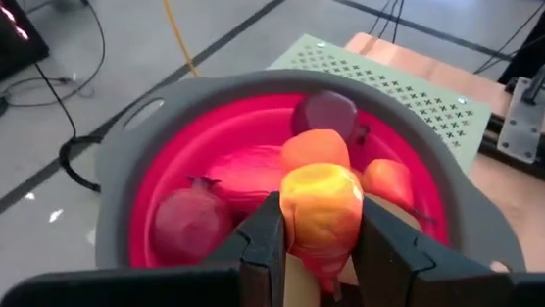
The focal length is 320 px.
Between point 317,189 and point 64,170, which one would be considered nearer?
point 317,189

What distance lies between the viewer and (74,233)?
1.373m

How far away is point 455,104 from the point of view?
0.311 m

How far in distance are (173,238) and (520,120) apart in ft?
1.768

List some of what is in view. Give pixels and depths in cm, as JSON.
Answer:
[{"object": "dark red ball", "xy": [184, 226], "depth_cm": 16.4}, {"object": "purple-red ball", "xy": [322, 116], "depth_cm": 19.8}]

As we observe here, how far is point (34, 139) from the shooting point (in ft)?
5.519

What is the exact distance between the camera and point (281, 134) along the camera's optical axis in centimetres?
23.7

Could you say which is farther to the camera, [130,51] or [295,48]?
[130,51]

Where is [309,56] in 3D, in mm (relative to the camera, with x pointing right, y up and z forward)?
(43, 113, 365)

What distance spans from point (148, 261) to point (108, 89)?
6.413 feet

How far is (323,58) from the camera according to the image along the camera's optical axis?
364 mm

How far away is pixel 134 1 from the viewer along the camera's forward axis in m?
2.456

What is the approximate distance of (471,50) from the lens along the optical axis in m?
1.988

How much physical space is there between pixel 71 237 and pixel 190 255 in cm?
147.4

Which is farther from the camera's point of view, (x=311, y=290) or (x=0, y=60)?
(x=0, y=60)

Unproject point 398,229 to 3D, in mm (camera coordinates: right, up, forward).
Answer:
(31, -18, 76)

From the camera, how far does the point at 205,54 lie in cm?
205.6

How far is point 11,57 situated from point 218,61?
1.174 m
